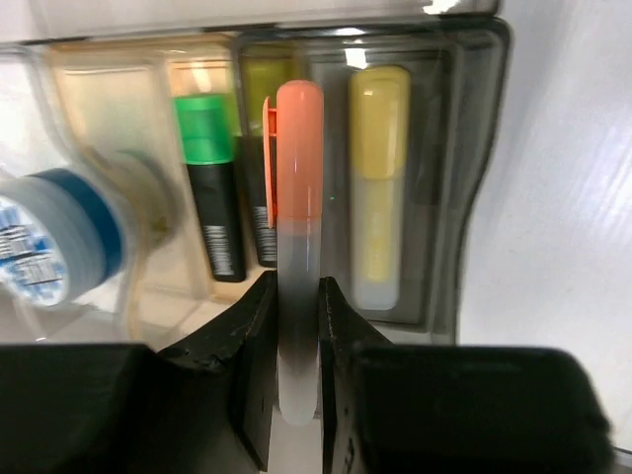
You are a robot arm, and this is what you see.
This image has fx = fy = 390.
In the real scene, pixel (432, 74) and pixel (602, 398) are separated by 19.8 centimetres, point to point.
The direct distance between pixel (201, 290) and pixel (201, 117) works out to 11.6 centimetres.
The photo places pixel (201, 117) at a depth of 18.7 centimetres.
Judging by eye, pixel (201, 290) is 25.4 centimetres from the camera.
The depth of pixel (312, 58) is 17.2 centimetres.
